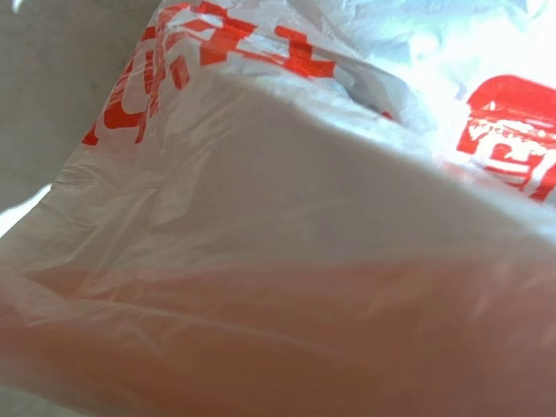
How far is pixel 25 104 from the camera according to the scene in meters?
0.300

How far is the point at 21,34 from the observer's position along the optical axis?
0.938ft

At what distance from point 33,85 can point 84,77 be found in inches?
1.34

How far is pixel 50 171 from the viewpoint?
0.318 metres

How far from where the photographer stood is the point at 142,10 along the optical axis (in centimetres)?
30.9

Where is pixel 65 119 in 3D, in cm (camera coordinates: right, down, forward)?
(-15.4, -6.5, 31.2)

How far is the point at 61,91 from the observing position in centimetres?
30.5

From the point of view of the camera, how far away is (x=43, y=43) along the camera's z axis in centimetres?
29.2

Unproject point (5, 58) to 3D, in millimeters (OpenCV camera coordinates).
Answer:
(-181, -100, 287)

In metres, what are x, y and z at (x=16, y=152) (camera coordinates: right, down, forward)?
(-0.187, -0.040, 0.307)

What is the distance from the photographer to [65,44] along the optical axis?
11.72 inches

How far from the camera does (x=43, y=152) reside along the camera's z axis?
1.028 ft

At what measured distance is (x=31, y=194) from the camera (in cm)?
31.8
